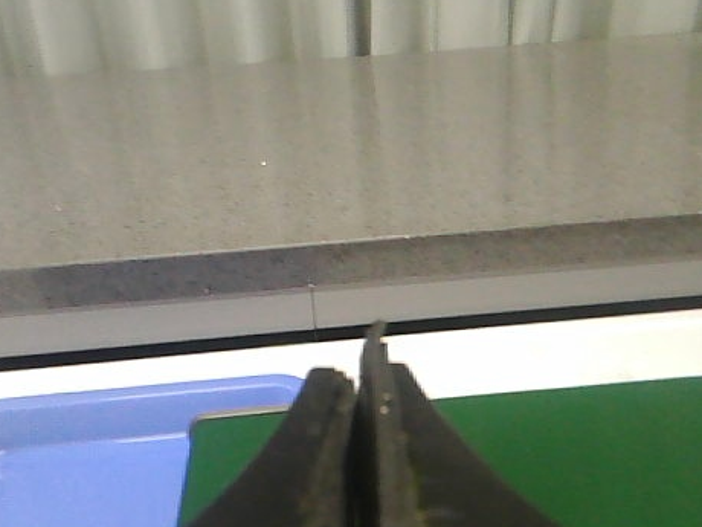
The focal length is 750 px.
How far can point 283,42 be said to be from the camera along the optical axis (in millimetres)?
1182

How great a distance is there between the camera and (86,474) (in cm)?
51.7

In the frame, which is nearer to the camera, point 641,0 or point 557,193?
point 557,193

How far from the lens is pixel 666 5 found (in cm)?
118.1

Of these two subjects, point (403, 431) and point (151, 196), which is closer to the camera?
point (403, 431)

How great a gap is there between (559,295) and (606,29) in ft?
2.50

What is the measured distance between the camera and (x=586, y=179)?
2.180ft

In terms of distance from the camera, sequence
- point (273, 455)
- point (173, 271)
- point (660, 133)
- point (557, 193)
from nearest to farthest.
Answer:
point (273, 455), point (173, 271), point (557, 193), point (660, 133)

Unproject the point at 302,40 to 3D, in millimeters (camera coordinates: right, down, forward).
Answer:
(-75, -350, 1166)

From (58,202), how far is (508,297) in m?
0.42

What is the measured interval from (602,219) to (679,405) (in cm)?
19.8

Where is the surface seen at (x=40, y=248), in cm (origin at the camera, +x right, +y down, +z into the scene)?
(-25.3, -1.3, 61.5)

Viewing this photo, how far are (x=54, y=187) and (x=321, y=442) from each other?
711 mm

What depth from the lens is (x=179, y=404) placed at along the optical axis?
0.54m

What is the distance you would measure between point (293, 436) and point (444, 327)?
55.8cm

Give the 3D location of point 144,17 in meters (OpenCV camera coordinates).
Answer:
(-0.308, -0.366, 1.113)

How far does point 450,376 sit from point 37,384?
0.33 m

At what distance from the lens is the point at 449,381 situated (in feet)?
1.90

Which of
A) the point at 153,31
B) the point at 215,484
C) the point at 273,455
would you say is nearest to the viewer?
the point at 273,455

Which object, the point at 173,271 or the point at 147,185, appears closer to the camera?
the point at 173,271

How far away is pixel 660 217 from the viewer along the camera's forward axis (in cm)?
59.4

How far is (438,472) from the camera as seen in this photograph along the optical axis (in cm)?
8.4

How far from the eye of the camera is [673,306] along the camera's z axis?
2.100ft
